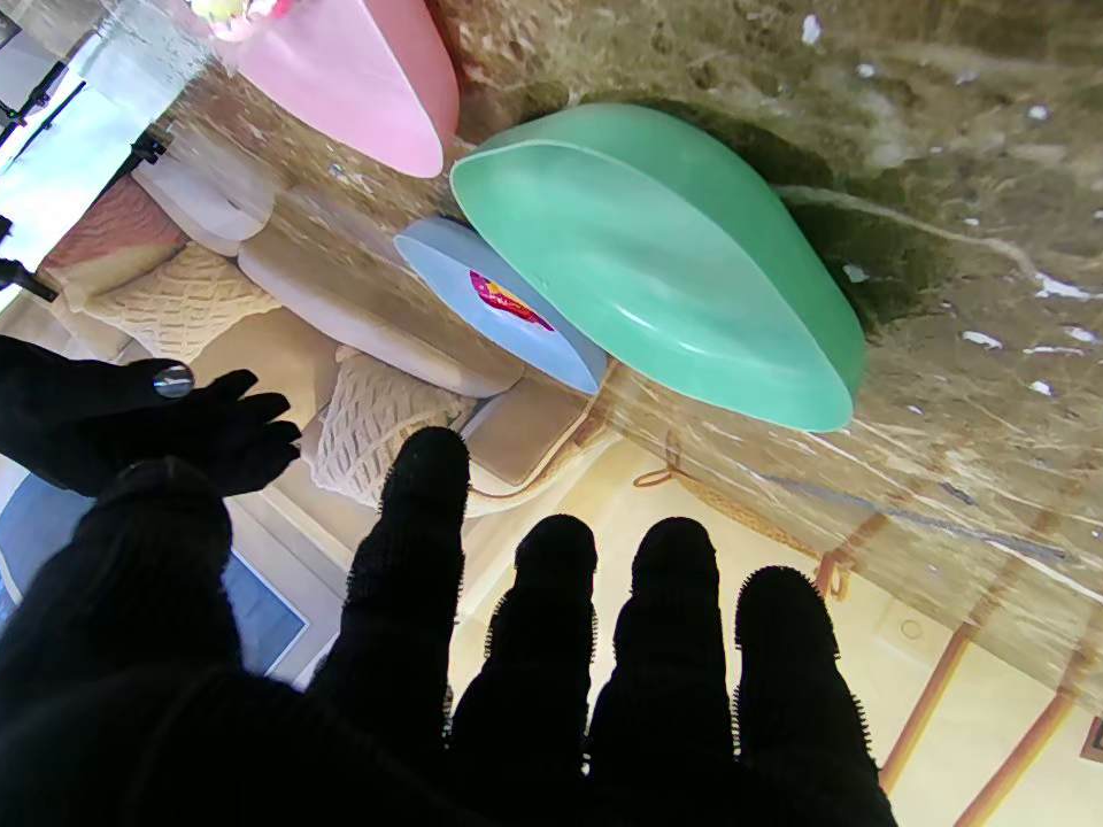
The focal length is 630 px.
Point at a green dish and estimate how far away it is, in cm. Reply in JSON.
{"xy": [646, 231], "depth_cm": 20.0}
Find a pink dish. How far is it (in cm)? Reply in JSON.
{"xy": [351, 64], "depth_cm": 21.7}
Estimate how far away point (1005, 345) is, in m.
0.147
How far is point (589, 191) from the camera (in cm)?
19.6
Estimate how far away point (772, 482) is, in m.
0.394
